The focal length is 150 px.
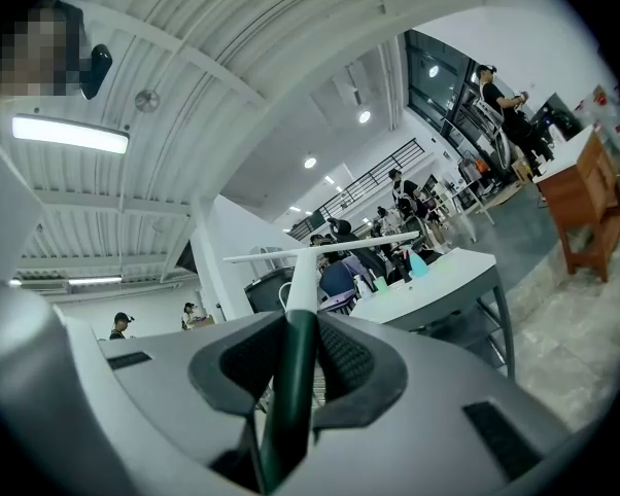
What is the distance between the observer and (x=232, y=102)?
1089mm

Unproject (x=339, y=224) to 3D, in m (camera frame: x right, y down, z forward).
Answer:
(0.232, -0.181, 1.201)

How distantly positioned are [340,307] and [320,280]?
1.822ft

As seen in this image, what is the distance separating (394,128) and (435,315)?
7.618 meters

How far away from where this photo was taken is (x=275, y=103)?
3.745ft

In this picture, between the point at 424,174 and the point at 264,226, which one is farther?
the point at 424,174

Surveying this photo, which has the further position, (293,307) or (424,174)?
(424,174)

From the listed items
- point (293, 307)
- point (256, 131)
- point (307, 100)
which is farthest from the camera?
point (307, 100)

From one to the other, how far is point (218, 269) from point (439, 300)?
1.827 meters

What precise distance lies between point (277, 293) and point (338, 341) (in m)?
1.624

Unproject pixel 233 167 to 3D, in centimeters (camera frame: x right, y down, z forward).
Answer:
(-92.1, -96.9, 160.6)

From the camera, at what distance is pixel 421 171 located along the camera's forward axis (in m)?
4.955

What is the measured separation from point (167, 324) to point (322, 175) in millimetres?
7642

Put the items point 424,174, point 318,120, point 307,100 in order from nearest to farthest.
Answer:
point 307,100, point 318,120, point 424,174

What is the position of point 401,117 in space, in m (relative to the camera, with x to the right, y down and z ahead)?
(3.707, -5.107, 4.523)

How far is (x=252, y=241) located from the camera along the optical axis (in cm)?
346.6

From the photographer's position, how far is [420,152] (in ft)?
15.851

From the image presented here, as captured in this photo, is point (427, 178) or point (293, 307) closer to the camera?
point (293, 307)

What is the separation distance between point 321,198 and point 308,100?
13.107ft

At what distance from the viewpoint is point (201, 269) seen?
7.294ft

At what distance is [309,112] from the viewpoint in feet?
12.620

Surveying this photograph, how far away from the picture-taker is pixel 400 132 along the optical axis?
5000 millimetres

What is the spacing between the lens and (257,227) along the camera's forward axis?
3963mm
